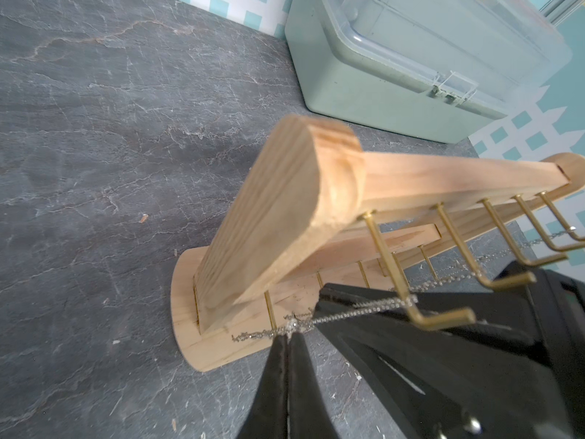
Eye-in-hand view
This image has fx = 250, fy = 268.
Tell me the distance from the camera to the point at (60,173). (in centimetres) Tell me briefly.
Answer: 19 cm from the camera.
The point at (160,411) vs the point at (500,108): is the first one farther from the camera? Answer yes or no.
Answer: No.
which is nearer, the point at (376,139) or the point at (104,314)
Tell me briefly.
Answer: The point at (104,314) is closer to the camera.
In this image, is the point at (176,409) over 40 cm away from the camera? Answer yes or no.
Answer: No.
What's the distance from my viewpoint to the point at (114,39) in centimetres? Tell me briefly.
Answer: The depth is 27 cm.
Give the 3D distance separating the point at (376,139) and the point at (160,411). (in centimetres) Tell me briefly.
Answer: I get 43 cm.
